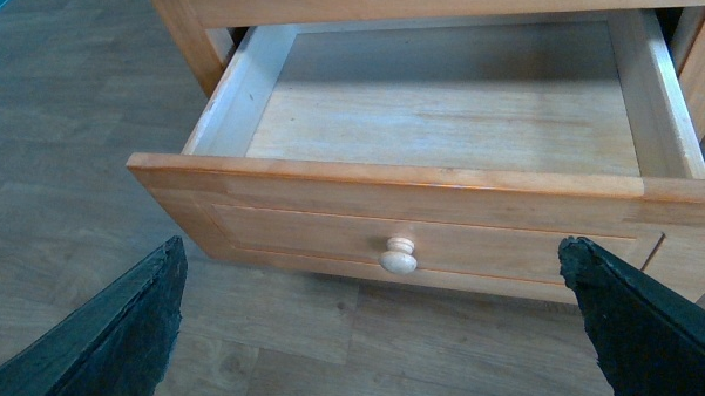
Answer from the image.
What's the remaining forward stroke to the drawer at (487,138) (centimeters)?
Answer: 27.2 centimetres
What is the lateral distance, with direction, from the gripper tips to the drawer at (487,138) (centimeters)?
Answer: 12.5 centimetres right
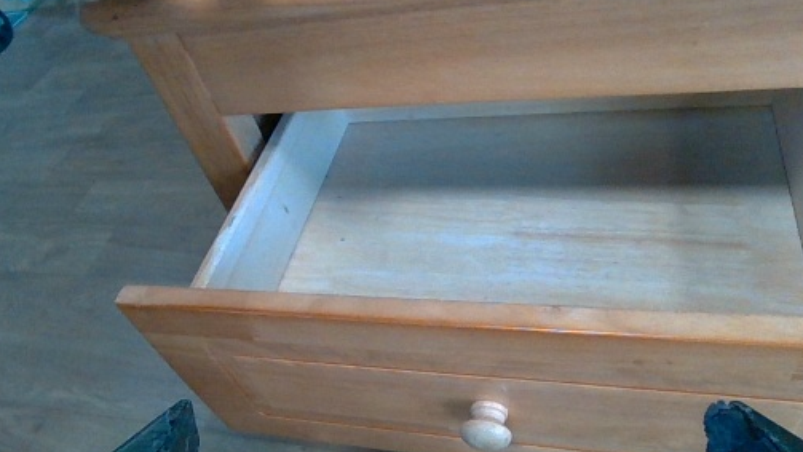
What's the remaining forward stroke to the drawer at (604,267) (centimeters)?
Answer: 27.1 centimetres
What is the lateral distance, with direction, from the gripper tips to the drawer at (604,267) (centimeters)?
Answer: 12.3 centimetres right
